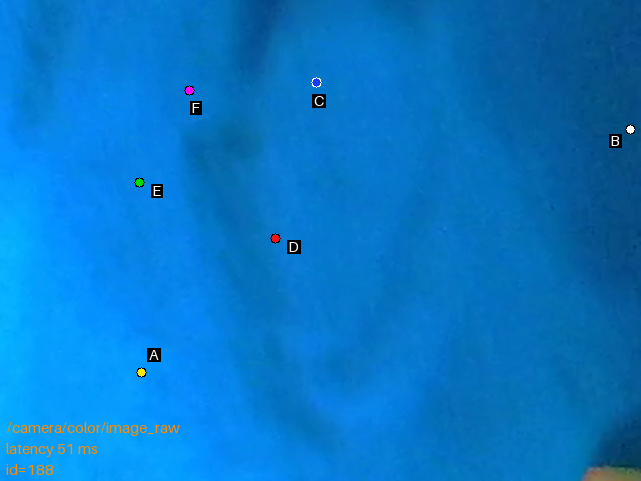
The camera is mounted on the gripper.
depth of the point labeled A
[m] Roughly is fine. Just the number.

0.17

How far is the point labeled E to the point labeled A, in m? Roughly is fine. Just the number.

0.04

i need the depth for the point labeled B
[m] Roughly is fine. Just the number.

0.11

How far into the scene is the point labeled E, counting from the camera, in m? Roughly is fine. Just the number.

0.15

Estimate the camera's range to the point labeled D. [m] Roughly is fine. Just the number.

0.14

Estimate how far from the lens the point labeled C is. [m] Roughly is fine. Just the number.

0.13

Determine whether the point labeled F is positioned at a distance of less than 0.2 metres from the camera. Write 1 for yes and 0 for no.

1

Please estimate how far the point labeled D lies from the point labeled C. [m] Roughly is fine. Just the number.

0.03

